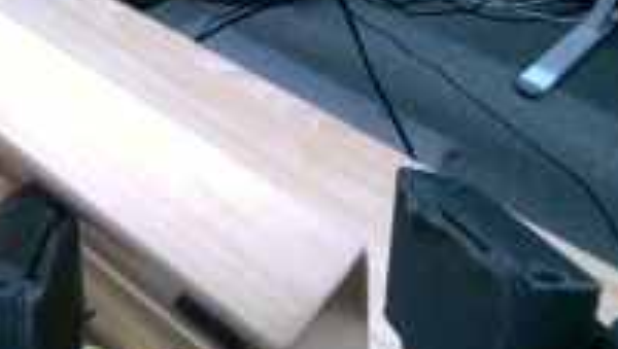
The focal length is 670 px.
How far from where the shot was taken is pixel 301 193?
0.457 m

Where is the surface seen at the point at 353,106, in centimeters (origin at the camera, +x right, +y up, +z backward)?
(9.3, 15.3, -155.9)

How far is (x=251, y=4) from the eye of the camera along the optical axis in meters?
1.761

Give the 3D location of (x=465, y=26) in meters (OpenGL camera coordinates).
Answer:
(0.396, 0.389, -1.862)

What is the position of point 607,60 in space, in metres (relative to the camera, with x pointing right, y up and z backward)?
(0.729, 0.287, -1.843)

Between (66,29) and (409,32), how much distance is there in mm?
1366

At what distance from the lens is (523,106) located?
1.658 m

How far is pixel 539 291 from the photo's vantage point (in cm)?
7.3

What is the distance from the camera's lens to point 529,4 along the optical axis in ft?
6.436

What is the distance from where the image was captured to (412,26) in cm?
183.0

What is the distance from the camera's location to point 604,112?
168.3cm

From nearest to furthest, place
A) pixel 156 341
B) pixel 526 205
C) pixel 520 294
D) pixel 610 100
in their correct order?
pixel 520 294 → pixel 156 341 → pixel 526 205 → pixel 610 100

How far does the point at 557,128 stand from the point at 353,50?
19.26 inches

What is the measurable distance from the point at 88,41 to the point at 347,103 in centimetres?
106.1

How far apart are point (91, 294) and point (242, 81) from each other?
272 millimetres

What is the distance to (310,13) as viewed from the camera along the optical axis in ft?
5.894

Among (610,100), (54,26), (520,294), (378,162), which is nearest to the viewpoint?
(520,294)

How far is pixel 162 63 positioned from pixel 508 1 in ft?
5.330

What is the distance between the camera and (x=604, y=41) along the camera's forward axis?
74.93 inches

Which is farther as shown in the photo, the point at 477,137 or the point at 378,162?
the point at 477,137

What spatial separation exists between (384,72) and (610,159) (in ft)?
1.676

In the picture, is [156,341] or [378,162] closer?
[156,341]

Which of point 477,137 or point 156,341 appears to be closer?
point 156,341
